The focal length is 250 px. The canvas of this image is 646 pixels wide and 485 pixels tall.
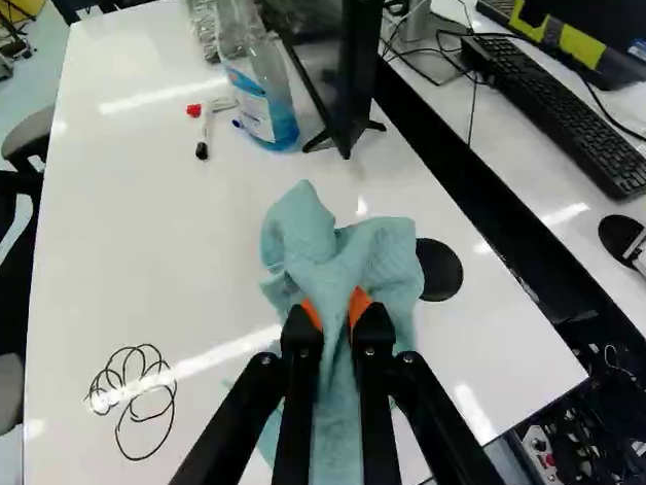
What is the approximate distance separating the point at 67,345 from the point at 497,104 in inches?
30.20

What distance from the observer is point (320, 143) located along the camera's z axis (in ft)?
1.436

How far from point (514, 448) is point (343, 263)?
1.128 meters

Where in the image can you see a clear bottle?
(265, 105)

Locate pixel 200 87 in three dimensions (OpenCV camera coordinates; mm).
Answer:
(-248, -314, 522)

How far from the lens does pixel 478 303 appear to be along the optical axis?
295 mm

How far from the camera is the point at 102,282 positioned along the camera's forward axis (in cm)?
33.1

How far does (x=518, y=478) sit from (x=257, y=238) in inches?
46.48

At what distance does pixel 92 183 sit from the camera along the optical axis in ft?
1.355

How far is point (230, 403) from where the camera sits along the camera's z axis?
0.101 metres

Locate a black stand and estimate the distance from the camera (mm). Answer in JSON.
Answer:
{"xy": [346, 131], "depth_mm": 330}

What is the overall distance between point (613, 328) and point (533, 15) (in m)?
0.494

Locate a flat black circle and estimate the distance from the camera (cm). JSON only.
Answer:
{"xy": [440, 270], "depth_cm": 31.5}

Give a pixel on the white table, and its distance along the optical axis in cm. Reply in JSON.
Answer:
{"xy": [149, 234], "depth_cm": 36.4}

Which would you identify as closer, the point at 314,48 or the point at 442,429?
the point at 442,429

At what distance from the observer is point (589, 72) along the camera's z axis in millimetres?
483

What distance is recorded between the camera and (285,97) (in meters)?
0.368

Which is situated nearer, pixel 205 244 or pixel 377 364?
pixel 377 364

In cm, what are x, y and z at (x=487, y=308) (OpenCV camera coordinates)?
(20.4, 8.2, 29.1)

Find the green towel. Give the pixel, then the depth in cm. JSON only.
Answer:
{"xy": [341, 254], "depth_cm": 16.8}

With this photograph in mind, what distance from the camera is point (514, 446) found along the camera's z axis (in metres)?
0.762

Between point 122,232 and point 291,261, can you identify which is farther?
point 122,232
